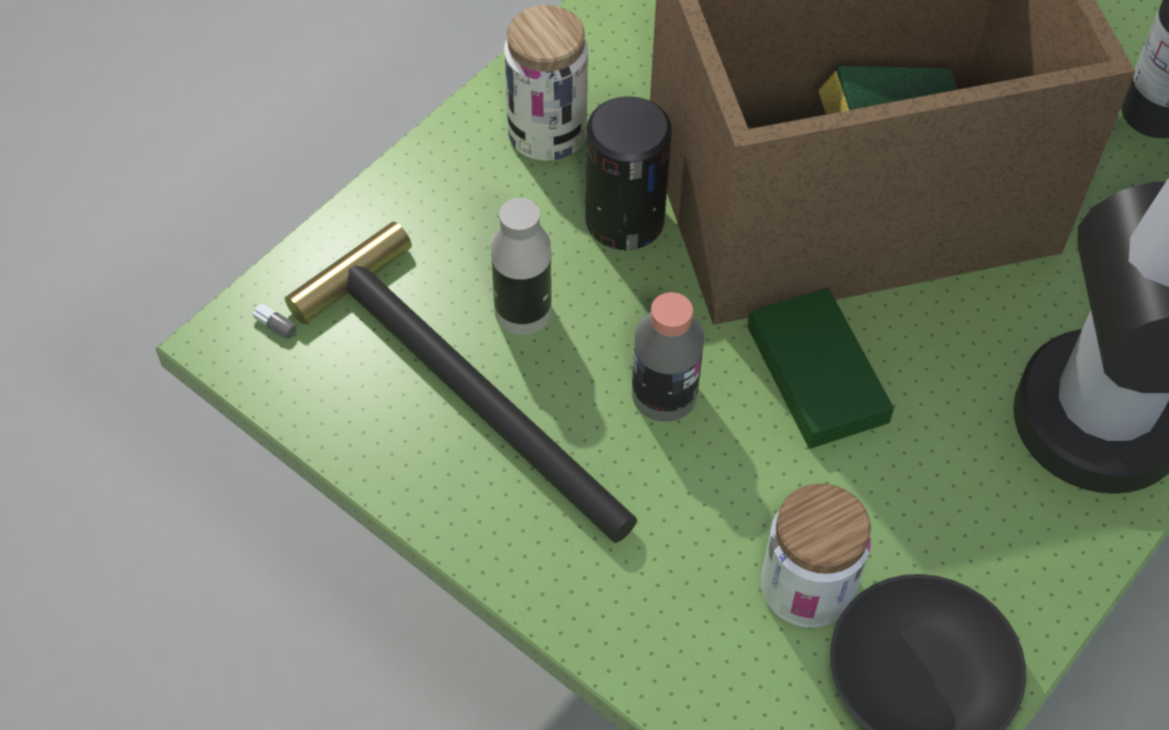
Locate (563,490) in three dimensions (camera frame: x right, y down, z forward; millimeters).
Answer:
(-15, 93, 1294)

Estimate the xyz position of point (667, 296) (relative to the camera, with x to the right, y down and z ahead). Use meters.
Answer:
(0.060, -0.050, 1.271)

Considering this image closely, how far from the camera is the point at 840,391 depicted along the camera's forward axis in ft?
4.38

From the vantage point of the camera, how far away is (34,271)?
7.145ft

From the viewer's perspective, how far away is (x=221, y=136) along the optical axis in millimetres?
2299

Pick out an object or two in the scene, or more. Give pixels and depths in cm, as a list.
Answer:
- box (819, 368): 134.7 cm
- plug (275, 321): 137.8 cm

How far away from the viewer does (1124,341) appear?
1.16 metres

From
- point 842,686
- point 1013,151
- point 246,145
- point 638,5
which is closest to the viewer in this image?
point 842,686

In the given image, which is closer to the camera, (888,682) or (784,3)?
(888,682)

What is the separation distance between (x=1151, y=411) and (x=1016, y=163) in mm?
210

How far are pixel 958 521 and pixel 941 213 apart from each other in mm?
237

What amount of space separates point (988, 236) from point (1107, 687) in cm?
71.7

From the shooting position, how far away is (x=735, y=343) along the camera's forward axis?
1387 millimetres

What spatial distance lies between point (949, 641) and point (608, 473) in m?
0.28

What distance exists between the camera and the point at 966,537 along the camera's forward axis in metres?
1.29

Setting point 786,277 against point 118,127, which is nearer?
point 786,277

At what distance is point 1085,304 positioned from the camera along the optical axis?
141.1cm

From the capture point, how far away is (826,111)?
4.545 feet
